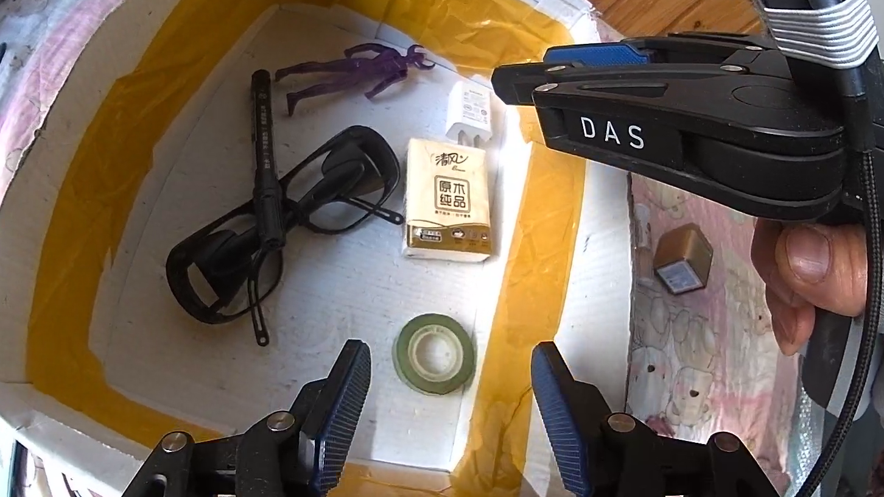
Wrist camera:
Find the true width of the green tape roll at (434, 360).
(A) 0.2 inches (B) 0.5 inches (C) 2.0 inches (D) 0.9 inches
Answer:
(C)
Checking: how far is the black marker at (265, 140) from the green tape roll at (434, 360)?
(A) 6.3 inches (B) 10.2 inches
Answer:
(A)
closest to cam between the small brown box at (685, 259) and the black marker at (265, 140)?
(A) the black marker (B) the small brown box
Answer:
(A)
